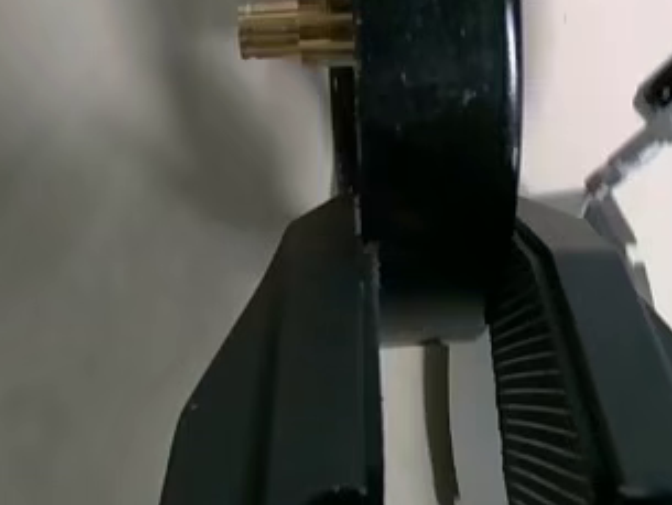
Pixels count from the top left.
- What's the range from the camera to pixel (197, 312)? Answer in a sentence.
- In this image, the depth of pixel (197, 312) is roughly 0.110 metres.
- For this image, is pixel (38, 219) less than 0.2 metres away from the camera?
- yes
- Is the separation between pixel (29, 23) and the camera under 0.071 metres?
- no
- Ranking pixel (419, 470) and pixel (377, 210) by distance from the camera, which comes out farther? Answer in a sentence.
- Between pixel (419, 470) and pixel (377, 210), the more distant from the lens is pixel (419, 470).
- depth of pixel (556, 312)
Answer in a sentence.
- In camera coordinates, pixel (556, 312) has a depth of 0.073 metres.
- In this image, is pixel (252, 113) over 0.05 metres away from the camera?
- yes
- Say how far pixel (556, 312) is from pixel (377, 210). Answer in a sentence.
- The estimated distance from pixel (377, 210) to pixel (556, 312) is 0.019 metres.
